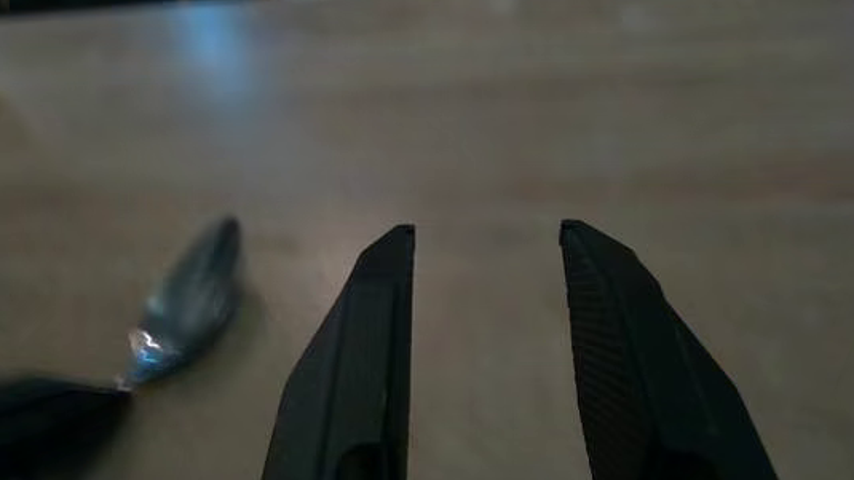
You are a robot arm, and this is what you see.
The length of the spoon is about 6 centimeters.
The spoon is at a depth of 23 centimeters.
